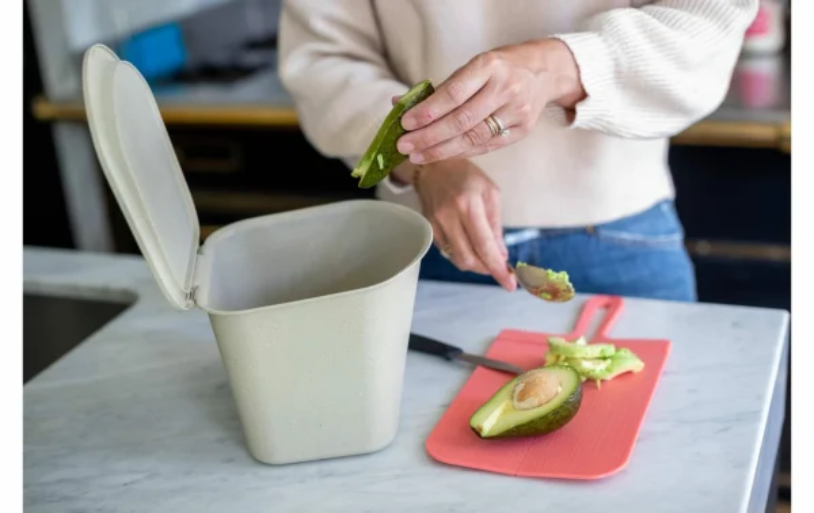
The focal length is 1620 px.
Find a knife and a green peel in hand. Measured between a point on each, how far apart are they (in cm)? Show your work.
Knife: pixel (459, 354), depth: about 143.6 cm
Green peel in hand: pixel (390, 139), depth: about 131.7 cm
Offset across the image: about 19.3 cm
Depth offset = 143.6 - 131.7 = 11.9 cm
Straight-line distance = sqrt(offset across the image^2 + depth offset^2) = sqrt(19.3^2 + 11.9^2) = 22.7 cm
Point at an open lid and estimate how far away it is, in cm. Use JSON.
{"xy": [143, 170], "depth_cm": 128.2}
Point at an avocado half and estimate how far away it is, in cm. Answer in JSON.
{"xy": [531, 405], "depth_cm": 128.9}
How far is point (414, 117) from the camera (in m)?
1.297
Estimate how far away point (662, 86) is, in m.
1.493
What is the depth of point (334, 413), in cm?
128.8
